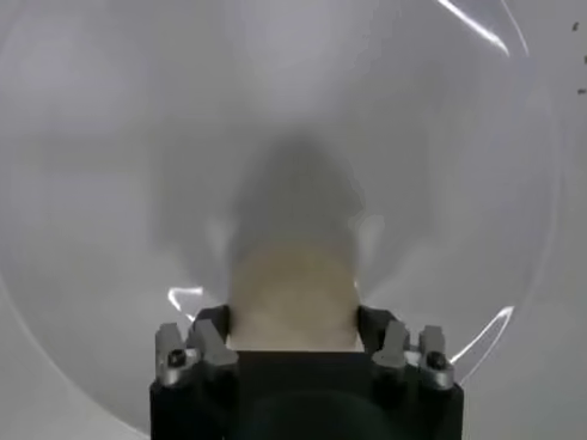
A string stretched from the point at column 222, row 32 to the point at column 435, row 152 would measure 14.6 cm.
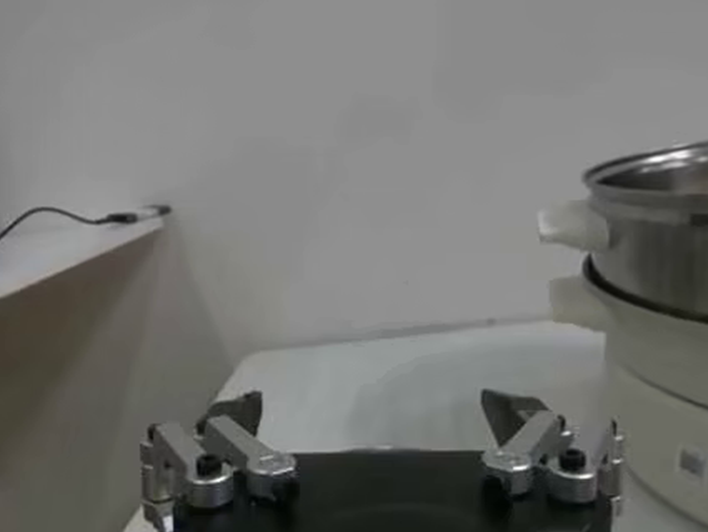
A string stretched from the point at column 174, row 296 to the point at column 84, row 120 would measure 26.7 cm.
